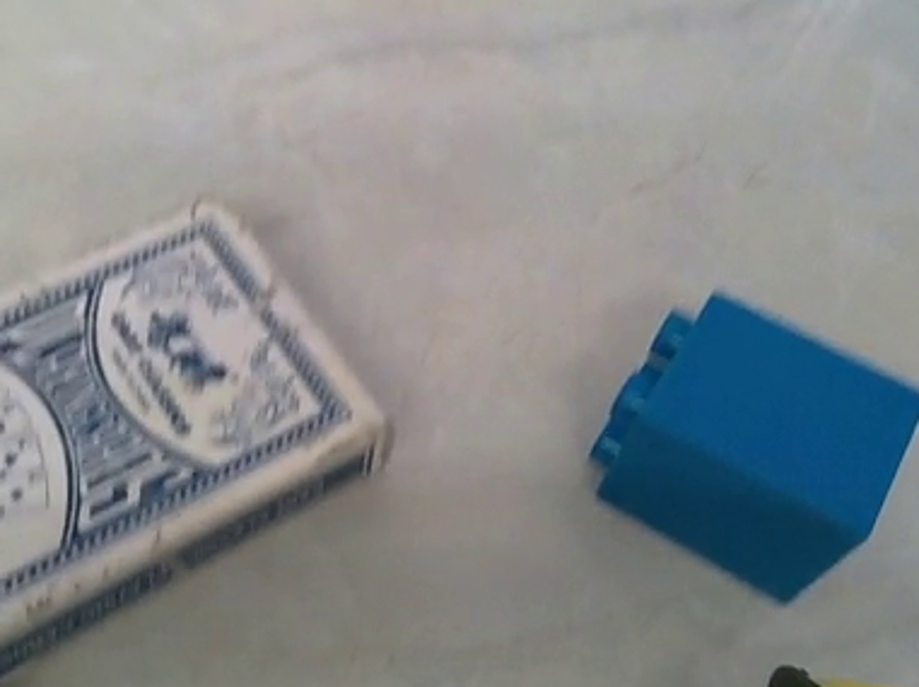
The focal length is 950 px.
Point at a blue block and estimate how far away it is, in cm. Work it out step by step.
Position in the image: (751, 442)
Endpoints: (700, 552), (807, 338)
Size in pixels = √((807 - 700)² + (552 - 338)²) = 239 px
Real size ≈ 4.2 cm
Distance from the camera = focal length · real size / size in pixels = 950 · 4.2 / 239 = 16.7 cm
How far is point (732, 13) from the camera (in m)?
0.26
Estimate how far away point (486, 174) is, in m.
0.23
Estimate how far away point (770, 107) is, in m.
0.24
